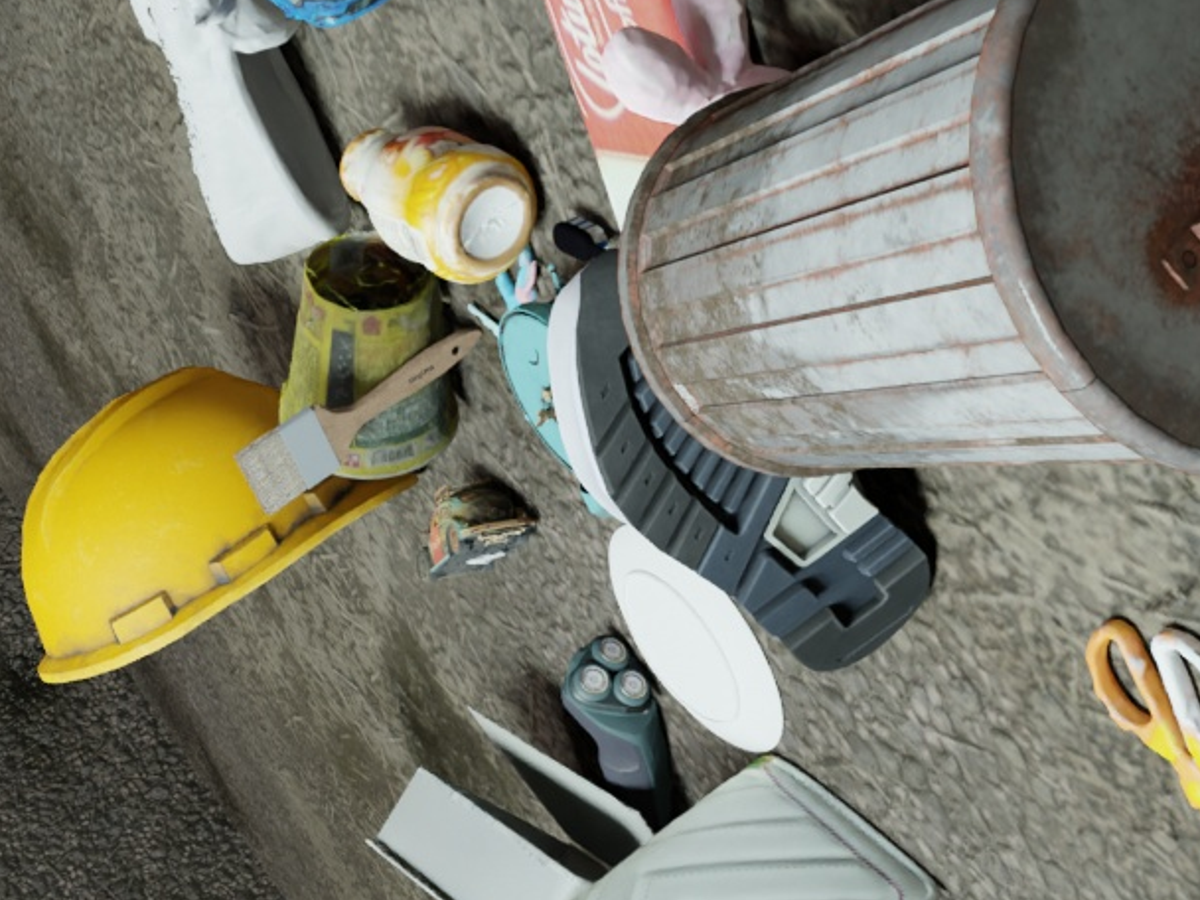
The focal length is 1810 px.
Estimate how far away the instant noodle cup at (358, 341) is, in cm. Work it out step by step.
Edges: (367, 233), (367, 478)
Physical size parallel to the image plane ~ 13.2 cm
Apparent size = 478 - 233 = 245 px
Distance from the camera = focal length * physical size / apparent size = 1810 * 13.2 / 245 = 97.5 cm
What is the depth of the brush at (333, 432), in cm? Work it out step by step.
Edges: (248, 485), (482, 336)
Physical size parallel to the image plane ~ 14.2 cm
Apparent size = sqrt((482 - 248)**2 + (485 - 336)**2) = 277 px
Distance from the camera = focal length * physical size / apparent size = 1810 * 14.2 / 277 = 92.8 cm
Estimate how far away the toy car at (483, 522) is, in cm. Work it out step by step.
Edges: (428, 525), (539, 525)
Physical size parallel to the image plane ~ 6.4 cm
Apparent size = 539 - 428 = 111 px
Distance from the camera = focal length * physical size / apparent size = 1810 * 6.4 / 111 = 104.4 cm
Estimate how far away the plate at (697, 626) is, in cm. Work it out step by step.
Edges: (614, 529), (771, 751)
Physical size parallel to the image plane ~ 13.8 cm
Apparent size = sqrt((771 - 614)**2 + (751 - 529)**2) = 272 px
Distance from the camera = focal length * physical size / apparent size = 1810 * 13.8 / 272 = 91.8 cm
